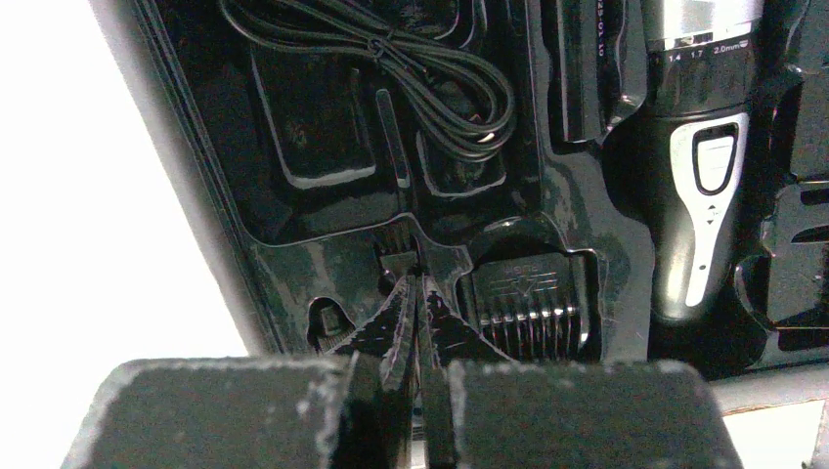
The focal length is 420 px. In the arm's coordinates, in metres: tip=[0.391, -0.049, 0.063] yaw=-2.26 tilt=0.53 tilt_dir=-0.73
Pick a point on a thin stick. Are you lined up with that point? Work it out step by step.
Thin stick: at (391, 147)
Spot straight below the gripper: (416, 284)
Offset right in the image ≈ -0.008 m
Offset up in the image ≈ 0.046 m
Image right, in the arm's axes = (cos(yaw), sin(yaw)) = (cos(-2.26), sin(-2.26)) = (-0.636, -0.772)
Image up, in the arm's axes = (-sin(yaw), cos(yaw)) = (0.772, -0.636)
Move = offset right * image right + offset up * image up = -0.008 * (-0.636, -0.772) + 0.046 * (0.772, -0.636) = (0.041, -0.023) m
New position = tip + move = (0.391, -0.049) + (0.041, -0.023) = (0.432, -0.072) m
Distance to move = sqrt(0.041^2 + (-0.023)^2) = 0.047 m
Lined up (within 0.02 m)? 0.047 >= 0.02, so no
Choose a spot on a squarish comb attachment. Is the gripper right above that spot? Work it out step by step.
Squarish comb attachment: at (533, 298)
Spot straight below the gripper: (416, 284)
Offset right in the image ≈ 0.045 m
Offset up in the image ≈ -0.011 m
Image right, in the arm's axes = (cos(yaw), sin(yaw)) = (cos(-2.26), sin(-2.26)) = (-0.636, -0.772)
Image up, in the arm's axes = (-sin(yaw), cos(yaw)) = (0.772, -0.636)
Move = offset right * image right + offset up * image up = 0.045 * (-0.636, -0.772) + (-0.011) * (0.772, -0.636) = (-0.037, -0.028) m
New position = tip + move = (0.391, -0.049) + (-0.037, -0.028) = (0.354, -0.077) m
Distance to move = sqrt((-0.037)^2 + (-0.028)^2) = 0.046 m
Lined up (within 0.02 m)? 0.046 >= 0.02, so no
